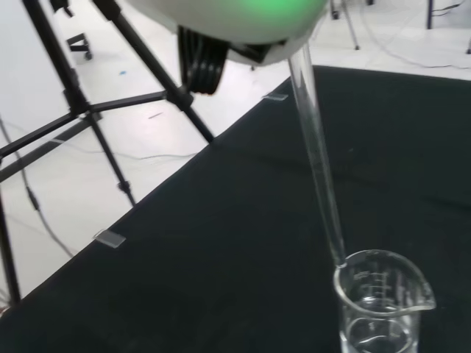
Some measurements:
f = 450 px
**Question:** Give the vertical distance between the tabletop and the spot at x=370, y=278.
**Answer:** 6.7 centimeters

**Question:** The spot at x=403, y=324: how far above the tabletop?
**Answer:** 2.6 centimeters

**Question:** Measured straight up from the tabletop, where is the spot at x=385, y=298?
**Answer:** 4.2 centimeters

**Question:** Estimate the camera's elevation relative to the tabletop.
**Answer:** 38.8 centimeters

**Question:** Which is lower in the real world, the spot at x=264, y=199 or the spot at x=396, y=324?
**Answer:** The spot at x=264, y=199

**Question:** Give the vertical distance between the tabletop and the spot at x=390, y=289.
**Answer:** 5.6 centimeters

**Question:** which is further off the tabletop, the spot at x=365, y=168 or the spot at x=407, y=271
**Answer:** The spot at x=407, y=271

